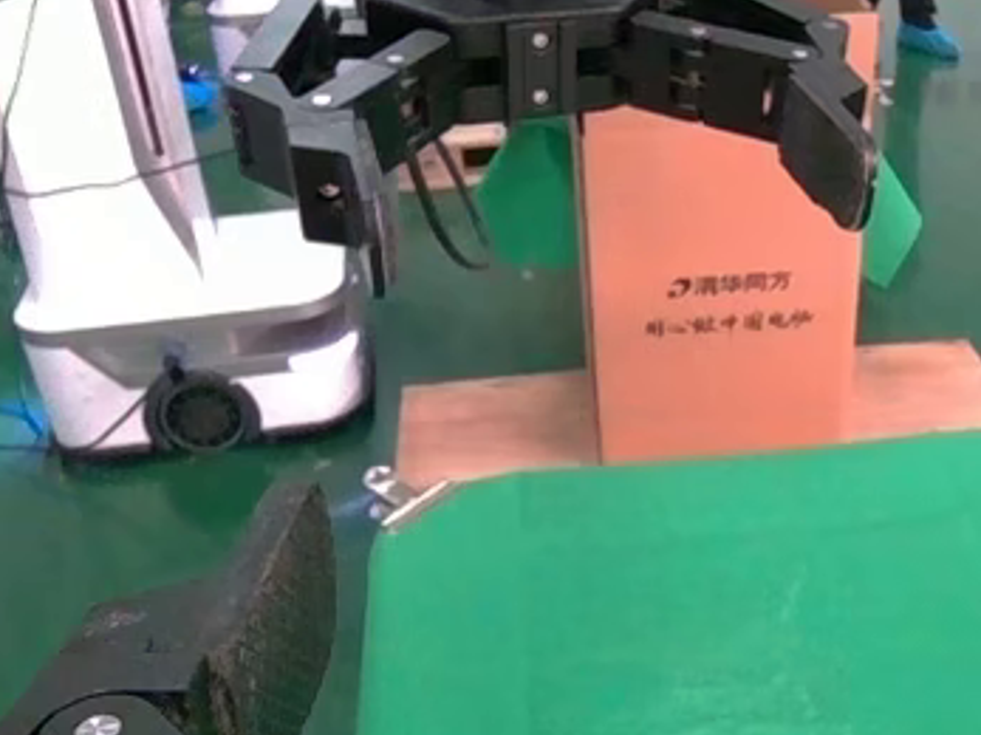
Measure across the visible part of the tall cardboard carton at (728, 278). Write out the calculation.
Actual span ≈ 40.3 cm
Edge pixels: (585, 289), (859, 269)
Span in the image = √((859 - 585)² + (289 - 269)²) = 275 px
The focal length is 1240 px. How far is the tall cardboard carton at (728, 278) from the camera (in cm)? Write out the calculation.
Depth = focal length · actual span / span in the image = 1240 · 40.3 / 275 = 181.7 cm
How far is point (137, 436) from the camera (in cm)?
219.7
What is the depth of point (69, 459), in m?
2.21
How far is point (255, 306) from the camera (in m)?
2.10
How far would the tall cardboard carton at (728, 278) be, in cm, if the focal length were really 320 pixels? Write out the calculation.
Depth = focal length · actual span / span in the image = 320 · 40.3 / 275 = 46.9 cm
